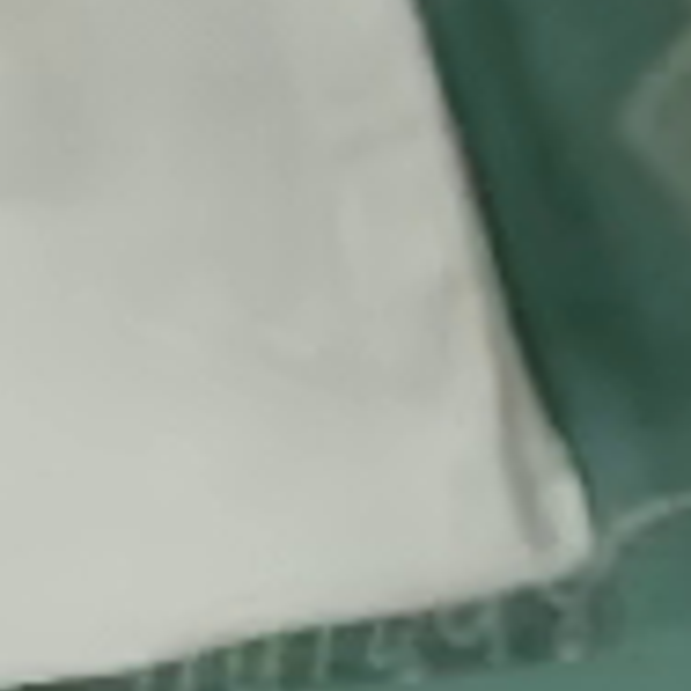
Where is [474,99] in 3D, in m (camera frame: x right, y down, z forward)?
(0.018, -0.034, 0.236)

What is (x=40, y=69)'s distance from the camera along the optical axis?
0.276 meters

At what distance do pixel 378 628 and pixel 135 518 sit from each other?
0.049 m

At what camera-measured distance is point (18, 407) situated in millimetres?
298

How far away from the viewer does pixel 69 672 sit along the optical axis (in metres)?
0.305

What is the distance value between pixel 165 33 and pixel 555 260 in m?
0.071

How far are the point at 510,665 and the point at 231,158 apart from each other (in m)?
0.089

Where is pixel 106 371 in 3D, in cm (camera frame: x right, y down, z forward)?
(-4.0, 0.4, 28.5)

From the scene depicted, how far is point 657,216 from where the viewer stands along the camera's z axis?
0.226 meters

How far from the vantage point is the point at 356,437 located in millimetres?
261

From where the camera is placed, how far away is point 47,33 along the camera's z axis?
0.895ft

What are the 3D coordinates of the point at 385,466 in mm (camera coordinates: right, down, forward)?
(6, 19, 259)

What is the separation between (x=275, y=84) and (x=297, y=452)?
0.188 ft

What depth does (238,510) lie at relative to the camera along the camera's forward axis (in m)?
0.277

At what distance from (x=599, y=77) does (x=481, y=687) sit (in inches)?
3.76

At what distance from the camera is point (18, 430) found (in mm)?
300

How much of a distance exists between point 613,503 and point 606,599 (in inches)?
0.60

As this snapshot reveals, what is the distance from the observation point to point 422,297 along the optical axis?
9.79 inches
